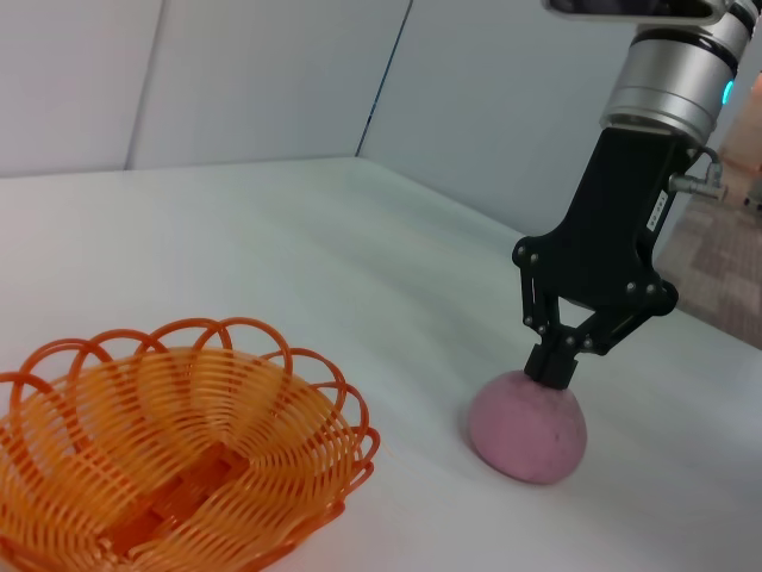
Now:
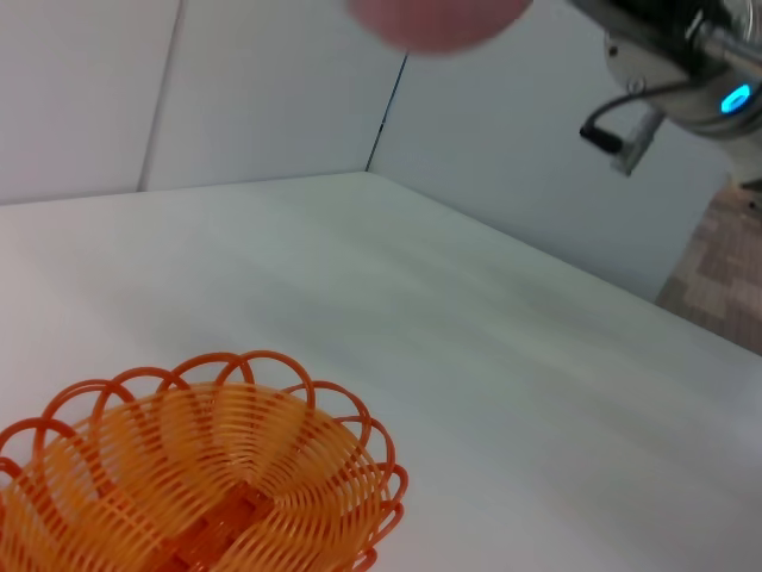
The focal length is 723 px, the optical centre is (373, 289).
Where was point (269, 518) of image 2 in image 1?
[244, 478]
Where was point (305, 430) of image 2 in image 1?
[282, 396]
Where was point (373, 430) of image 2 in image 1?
[348, 396]
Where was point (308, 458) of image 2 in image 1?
[285, 422]
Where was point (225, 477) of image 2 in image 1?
[202, 438]
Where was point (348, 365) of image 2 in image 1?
[329, 339]
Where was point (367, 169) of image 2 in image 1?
[357, 155]
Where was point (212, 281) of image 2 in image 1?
[197, 257]
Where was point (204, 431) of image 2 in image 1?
[181, 394]
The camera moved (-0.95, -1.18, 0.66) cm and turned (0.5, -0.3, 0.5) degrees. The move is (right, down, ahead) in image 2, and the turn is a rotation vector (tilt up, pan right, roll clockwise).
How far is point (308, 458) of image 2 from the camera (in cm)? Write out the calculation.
Same point in image 1: (285, 422)
Lens distortion: small
With the camera's turn undone = (285, 422) rotated by (-0.5, 0.3, -0.5) degrees = (290, 429)
Shift in y = 429 − 458 = -29 px
Pixels from centre = 429 − 289 = 140 px
Depth = (focal length × move down − pixels from centre × move ahead) ÷ shift = (723 × (-1.18) − 140 × 0.66) ÷ (-29) = (-853.14 − 92.4) ÷ (-29) = -945.54 ÷ (-29) = 32.6 cm
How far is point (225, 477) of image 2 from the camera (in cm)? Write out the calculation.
Same point in image 1: (202, 438)
Lens distortion: small
With the camera's turn undone = (202, 438) rotated by (-0.5, 0.3, -0.5) degrees = (207, 446)
Shift in y = 446 − 477 = -31 px
Pixels from centre = 446 − 289 = 157 px
Depth = (focal length × move down − pixels from centre × move ahead) ÷ shift = (723 × (-1.18) − 157 × 0.66) ÷ (-31) = (-853.14 − 103.62) ÷ (-31) = -956.76 ÷ (-31) = 30.9 cm
